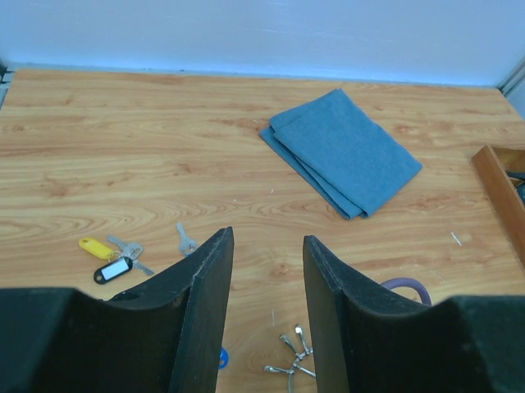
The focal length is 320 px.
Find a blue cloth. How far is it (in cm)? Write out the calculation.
Position in the image: (349, 159)
Edge pixels: (296, 107), (390, 198)
Apparent size = √((390 − 296)² + (198 − 107)²) = 131 px
Actual size ≈ 24.2 cm
Distance from the camera = focal length × actual size ÷ apparent size = 320 × 24.2 ÷ 131 = 59.1 cm
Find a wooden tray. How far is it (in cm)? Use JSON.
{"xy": [490, 161], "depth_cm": 61.2}
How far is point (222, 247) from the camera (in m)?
0.117
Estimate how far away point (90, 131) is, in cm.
53.0
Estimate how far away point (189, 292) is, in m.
0.078
